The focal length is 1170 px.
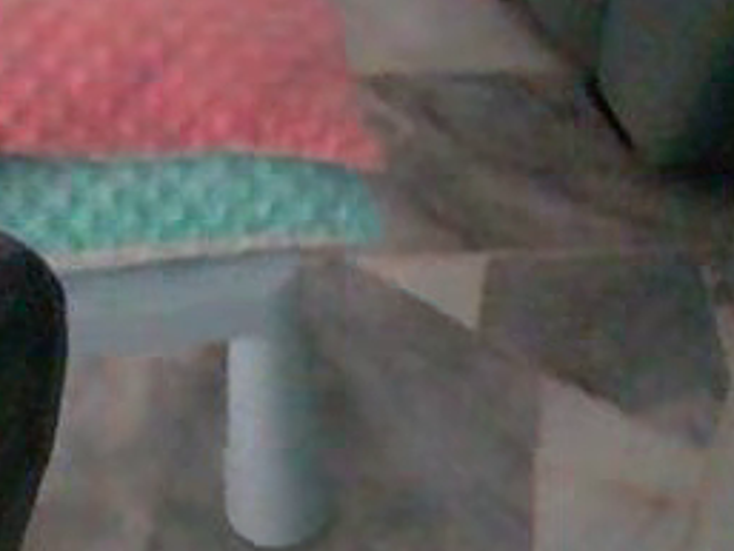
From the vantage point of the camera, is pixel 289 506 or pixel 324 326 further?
pixel 324 326

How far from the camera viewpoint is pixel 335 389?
1057 millimetres

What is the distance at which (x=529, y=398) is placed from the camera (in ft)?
3.487

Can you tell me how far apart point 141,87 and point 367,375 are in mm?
480

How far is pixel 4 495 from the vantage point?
0.291 feet

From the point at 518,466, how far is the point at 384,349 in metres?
0.169

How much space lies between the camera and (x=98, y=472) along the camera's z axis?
0.986 metres

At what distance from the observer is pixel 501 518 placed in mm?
976

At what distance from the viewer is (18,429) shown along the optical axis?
9.1 cm

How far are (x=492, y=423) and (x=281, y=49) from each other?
0.471 meters

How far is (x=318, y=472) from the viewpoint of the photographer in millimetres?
911

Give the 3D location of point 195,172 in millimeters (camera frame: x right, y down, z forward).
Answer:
(-104, -61, 701)

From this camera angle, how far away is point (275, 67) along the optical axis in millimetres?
680

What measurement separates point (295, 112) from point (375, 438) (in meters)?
0.418

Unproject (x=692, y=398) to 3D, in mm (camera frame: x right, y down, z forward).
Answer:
(295, 112, 1073)

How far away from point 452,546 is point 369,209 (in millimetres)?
344

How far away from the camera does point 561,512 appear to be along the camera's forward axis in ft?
3.218

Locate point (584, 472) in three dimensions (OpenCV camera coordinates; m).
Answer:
(0.184, 0.169, 1.009)

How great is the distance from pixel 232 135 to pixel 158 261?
10.4 centimetres
